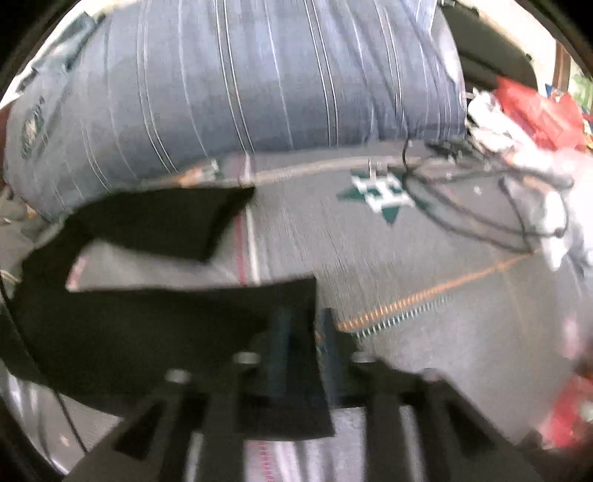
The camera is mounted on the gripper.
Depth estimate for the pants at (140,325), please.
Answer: roughly 130 mm
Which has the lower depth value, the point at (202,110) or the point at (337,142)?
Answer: the point at (202,110)
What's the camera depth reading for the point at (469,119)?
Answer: roughly 346 mm
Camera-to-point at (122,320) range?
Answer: roughly 132 mm
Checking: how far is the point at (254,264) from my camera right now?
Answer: roughly 181 mm
